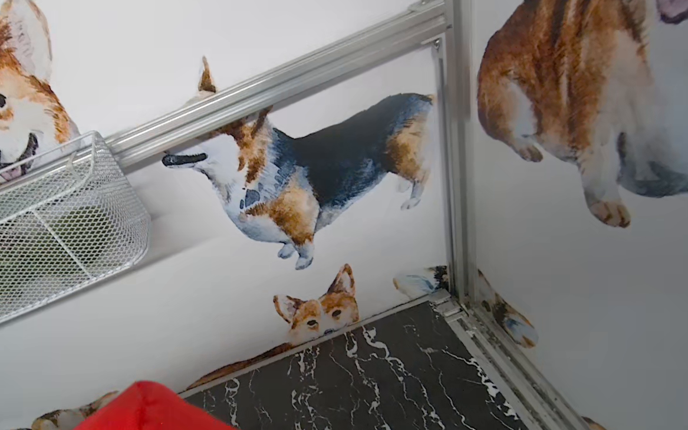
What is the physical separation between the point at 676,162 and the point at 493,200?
230 mm

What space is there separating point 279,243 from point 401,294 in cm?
25.0

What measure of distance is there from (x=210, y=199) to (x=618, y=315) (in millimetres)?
476

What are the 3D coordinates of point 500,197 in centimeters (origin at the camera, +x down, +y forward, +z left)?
(-1.7, 55.4, -19.1)

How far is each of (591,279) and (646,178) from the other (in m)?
0.133

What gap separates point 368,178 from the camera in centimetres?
57.8

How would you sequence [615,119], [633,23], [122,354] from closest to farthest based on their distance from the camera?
1. [633,23]
2. [615,119]
3. [122,354]

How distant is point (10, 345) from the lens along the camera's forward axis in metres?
0.535

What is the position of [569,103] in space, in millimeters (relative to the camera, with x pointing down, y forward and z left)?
(-91, 415, -197)

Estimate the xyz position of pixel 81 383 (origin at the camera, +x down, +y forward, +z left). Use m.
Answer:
(0.277, 0.607, 0.465)

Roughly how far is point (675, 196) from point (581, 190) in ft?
0.272

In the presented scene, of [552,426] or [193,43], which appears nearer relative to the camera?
[193,43]

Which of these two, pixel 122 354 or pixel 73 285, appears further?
pixel 122 354

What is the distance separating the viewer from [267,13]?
1.461 ft

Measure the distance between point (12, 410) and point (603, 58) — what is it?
3.057 feet

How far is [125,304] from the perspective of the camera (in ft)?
1.843

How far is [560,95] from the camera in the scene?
0.419 metres

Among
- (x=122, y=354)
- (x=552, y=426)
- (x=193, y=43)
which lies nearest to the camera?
(x=193, y=43)

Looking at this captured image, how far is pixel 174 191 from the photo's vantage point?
501 mm

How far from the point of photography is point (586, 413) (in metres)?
0.554

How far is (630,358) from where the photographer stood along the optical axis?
458 mm

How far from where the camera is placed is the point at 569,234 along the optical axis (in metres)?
0.473

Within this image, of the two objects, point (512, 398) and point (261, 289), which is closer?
point (512, 398)
